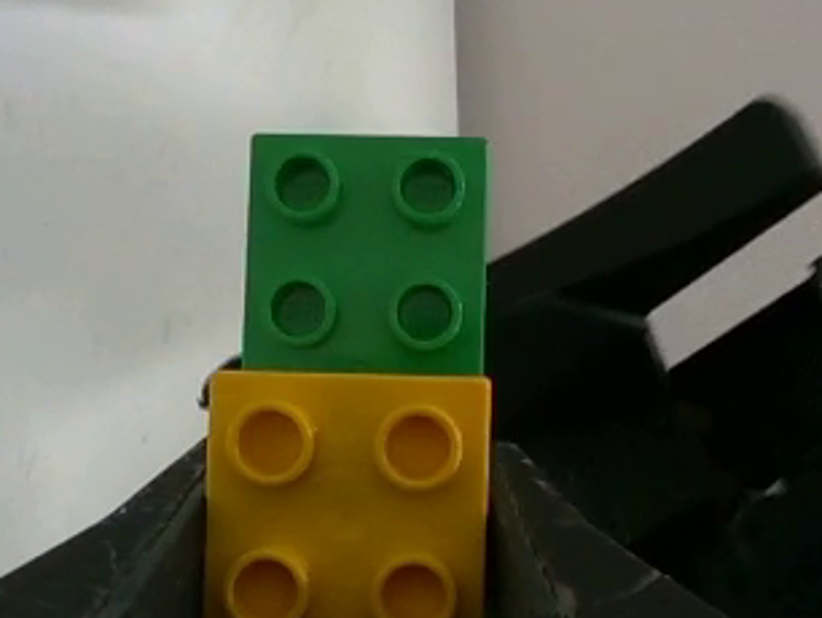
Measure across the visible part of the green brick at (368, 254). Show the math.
True size ≈ 3.1 cm
Endpoints: (248, 251), (484, 257)
Apparent size = √((484 − 248)² + (257 − 251)²) = 236 px
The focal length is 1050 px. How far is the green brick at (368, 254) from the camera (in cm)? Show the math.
Depth = focal length × true size ÷ apparent size = 1050 × 3.1 ÷ 236 = 13.8 cm
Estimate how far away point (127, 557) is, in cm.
9.8
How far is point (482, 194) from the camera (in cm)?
13.7
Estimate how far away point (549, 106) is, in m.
0.790
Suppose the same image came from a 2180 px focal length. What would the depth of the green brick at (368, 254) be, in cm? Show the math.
Depth = focal length × true size ÷ apparent size = 2180 × 3.1 ÷ 236 = 28.6 cm
